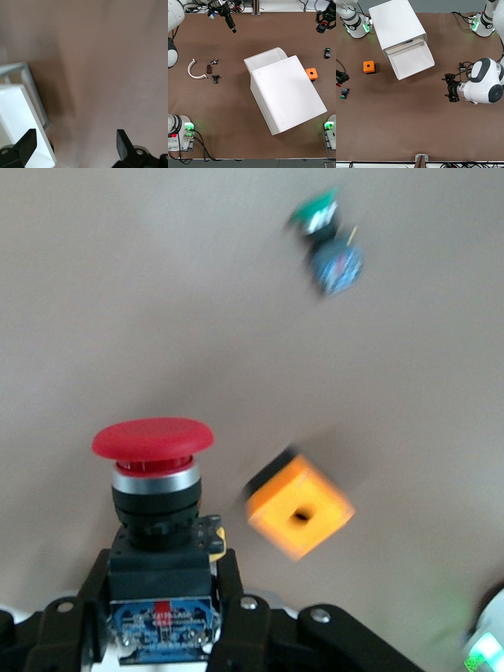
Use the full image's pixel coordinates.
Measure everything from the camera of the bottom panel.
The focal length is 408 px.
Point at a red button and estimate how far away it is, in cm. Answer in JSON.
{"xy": [151, 444], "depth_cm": 13.2}
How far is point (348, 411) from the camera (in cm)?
44.3
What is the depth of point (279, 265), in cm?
38.8
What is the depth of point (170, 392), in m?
0.438
